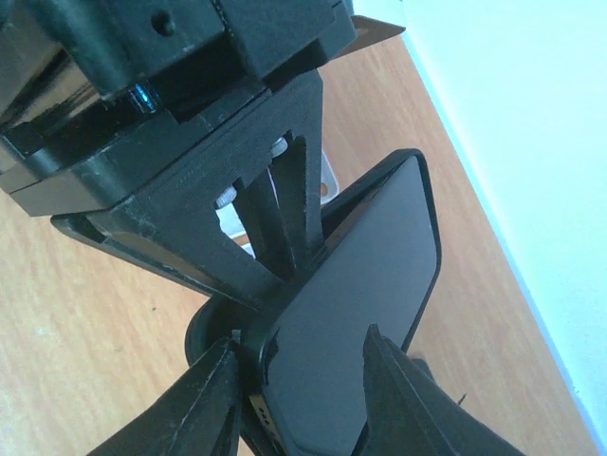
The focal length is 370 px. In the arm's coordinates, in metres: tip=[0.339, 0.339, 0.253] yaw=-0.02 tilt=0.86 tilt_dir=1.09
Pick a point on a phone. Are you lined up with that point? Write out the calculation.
Phone: pixel (376, 275)
Where the gripper would land, going straight down: (293, 356)
Gap right in the picture ≈ 0.044 m
Gap up in the picture ≈ 0.029 m
Picture right, in the arm's axes = (cos(yaw), sin(yaw)) = (cos(-0.02), sin(-0.02)) = (1.000, -0.020)
Picture up, in the arm's axes = (-sin(yaw), cos(yaw)) = (0.020, 1.000)
Move = gap right × picture right + gap up × picture up = 0.044 × (1.000, -0.020) + 0.029 × (0.020, 1.000) = (0.045, 0.028) m
Target = tip + move = (0.339, 0.339) + (0.045, 0.028) = (0.384, 0.367) m
Distance to move = √(0.045² + 0.028²) = 0.053 m
Lined up (within 0.02 m)? 0.053 ≥ 0.02, so no
